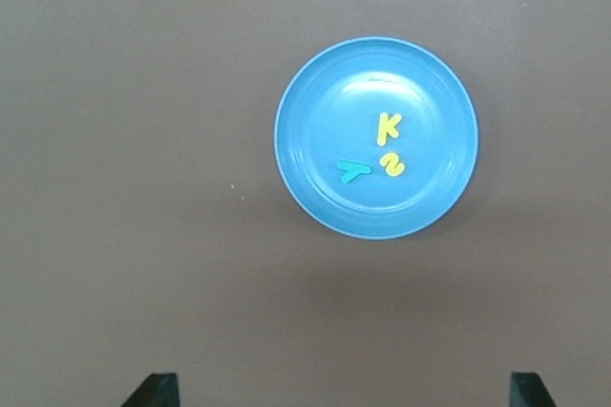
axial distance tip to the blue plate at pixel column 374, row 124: 0.405 m
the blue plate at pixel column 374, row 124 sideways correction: 0.003 m right
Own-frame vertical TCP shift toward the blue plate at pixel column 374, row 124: Up
